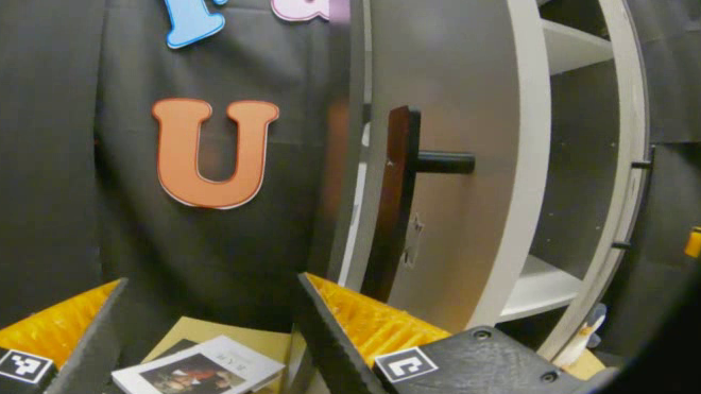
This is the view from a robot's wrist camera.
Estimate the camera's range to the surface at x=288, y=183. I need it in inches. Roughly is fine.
33 in.
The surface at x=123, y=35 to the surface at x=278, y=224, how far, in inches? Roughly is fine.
It's about 28 in.
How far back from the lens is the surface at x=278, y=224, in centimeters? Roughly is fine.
Somewhere near 86 cm.
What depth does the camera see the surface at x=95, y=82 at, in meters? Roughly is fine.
Close to 0.61 m.
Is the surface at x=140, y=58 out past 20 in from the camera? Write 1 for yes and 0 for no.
1
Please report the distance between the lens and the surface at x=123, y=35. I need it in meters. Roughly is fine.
About 0.65 m from the camera.
